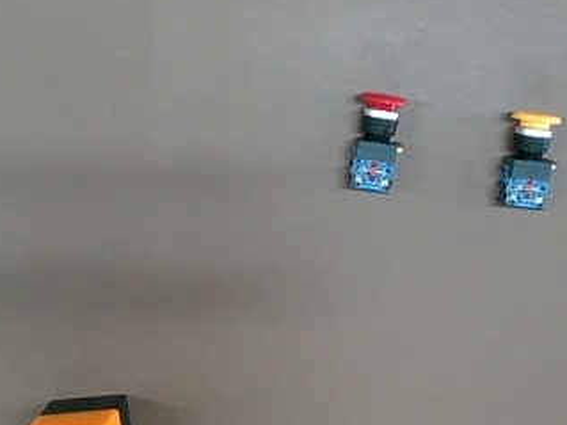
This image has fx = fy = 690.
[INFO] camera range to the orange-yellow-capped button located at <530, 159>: 0.555 m.
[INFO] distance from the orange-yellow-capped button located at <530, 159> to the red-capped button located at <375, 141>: 0.128 m.
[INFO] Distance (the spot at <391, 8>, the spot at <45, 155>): 0.311 m.
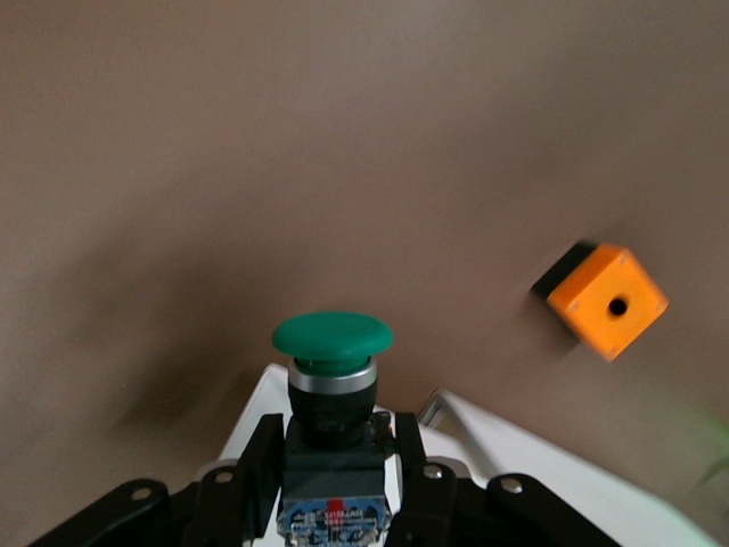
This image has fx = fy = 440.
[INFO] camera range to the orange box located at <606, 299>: 0.391 m.
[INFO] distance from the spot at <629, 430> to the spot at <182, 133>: 0.566 m.
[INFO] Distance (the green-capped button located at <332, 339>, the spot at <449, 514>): 0.057 m.
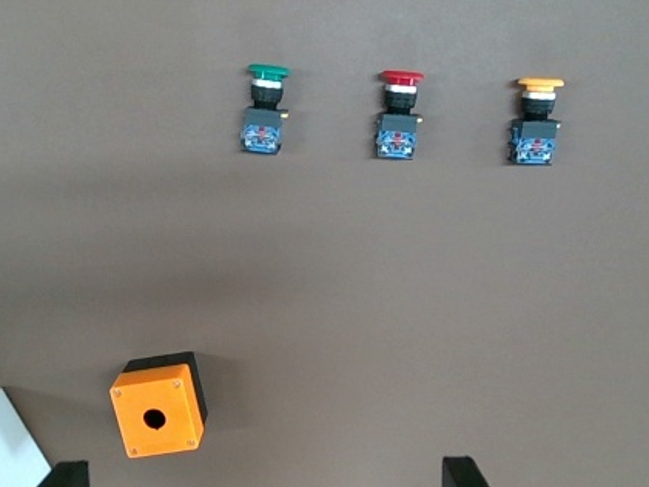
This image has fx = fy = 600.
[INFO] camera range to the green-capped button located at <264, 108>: 0.543 m.
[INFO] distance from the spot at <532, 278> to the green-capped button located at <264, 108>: 0.314 m.
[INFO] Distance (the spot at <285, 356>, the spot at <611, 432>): 0.363 m.
